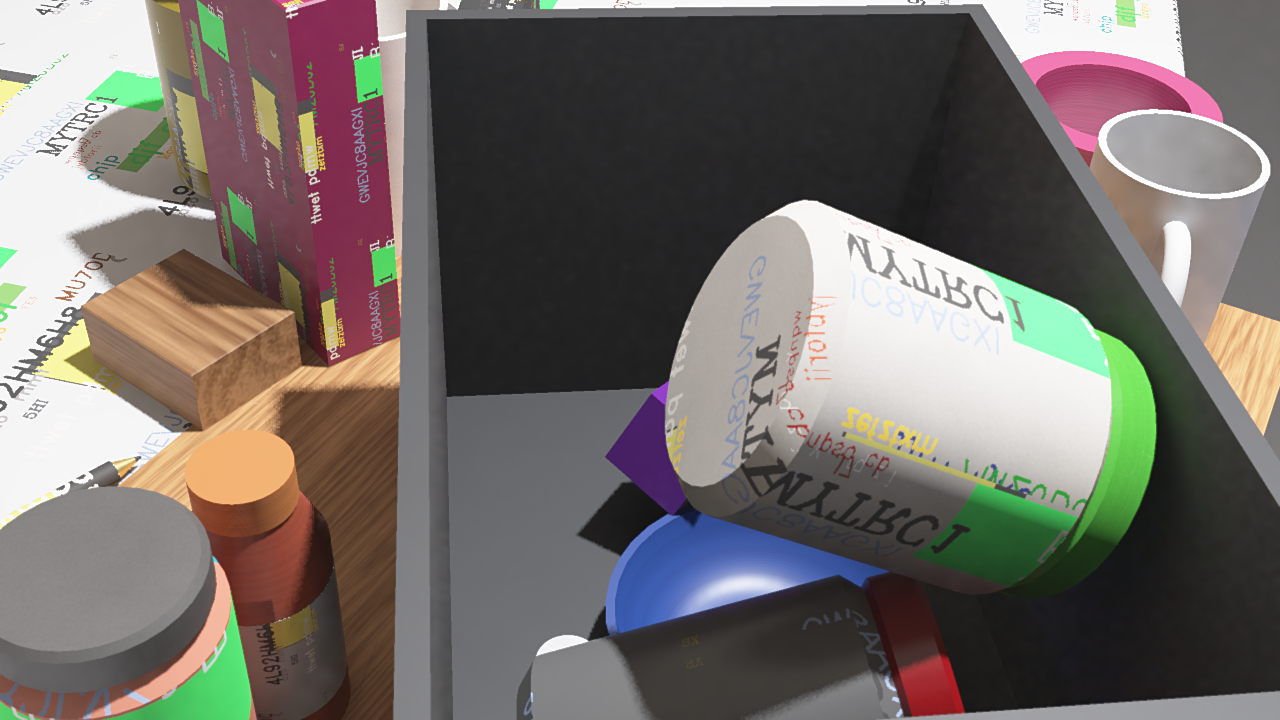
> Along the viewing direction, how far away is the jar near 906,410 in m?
approximately 0.33 metres
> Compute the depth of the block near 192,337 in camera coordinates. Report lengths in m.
approximately 0.57 metres
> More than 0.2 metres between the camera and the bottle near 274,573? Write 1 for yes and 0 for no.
1
